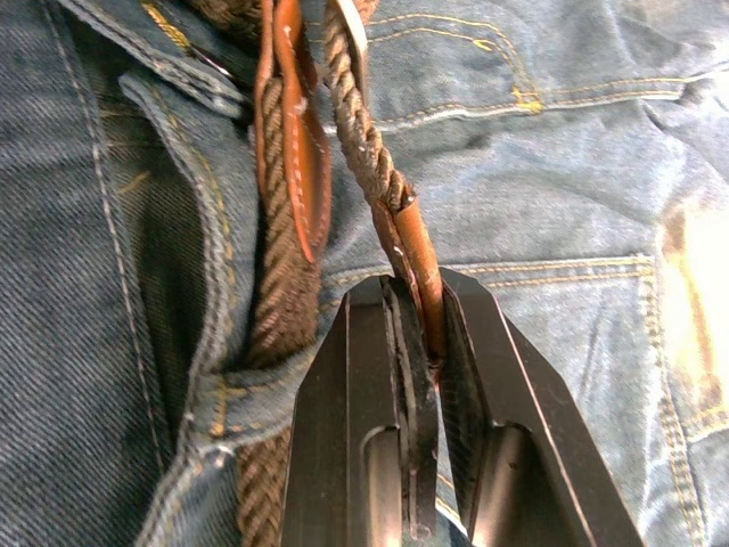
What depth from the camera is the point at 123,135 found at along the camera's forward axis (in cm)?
12.1

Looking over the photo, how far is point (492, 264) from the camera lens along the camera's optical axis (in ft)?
0.611

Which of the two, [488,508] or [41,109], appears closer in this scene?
[488,508]

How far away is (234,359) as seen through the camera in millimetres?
97

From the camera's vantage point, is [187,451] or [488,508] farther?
[187,451]

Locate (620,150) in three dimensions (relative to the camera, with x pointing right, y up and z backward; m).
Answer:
(0.138, 0.063, -0.240)

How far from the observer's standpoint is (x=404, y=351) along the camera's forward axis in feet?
0.236

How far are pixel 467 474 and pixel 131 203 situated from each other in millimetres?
104

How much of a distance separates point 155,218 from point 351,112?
0.067 meters

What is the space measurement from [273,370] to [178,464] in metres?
0.026

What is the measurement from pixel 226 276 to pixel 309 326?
0.022 meters

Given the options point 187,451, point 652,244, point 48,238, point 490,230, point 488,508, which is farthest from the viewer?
point 652,244

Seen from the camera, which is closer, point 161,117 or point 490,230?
point 161,117

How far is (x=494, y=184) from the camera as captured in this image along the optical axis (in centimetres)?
19.3

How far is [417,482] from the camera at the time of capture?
7.0 cm

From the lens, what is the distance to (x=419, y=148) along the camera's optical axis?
6.95 inches

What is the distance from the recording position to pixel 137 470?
0.341ft

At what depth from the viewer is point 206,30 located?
0.409 feet

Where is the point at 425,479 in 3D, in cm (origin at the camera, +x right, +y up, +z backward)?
(1.0, -3.3, -7.0)

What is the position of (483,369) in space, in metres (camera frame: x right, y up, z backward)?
(0.017, -0.015, -0.064)

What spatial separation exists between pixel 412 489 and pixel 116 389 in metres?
0.076

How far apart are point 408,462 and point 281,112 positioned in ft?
0.255

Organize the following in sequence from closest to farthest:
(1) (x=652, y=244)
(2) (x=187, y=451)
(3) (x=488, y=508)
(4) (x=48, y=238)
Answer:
(3) (x=488, y=508), (2) (x=187, y=451), (4) (x=48, y=238), (1) (x=652, y=244)
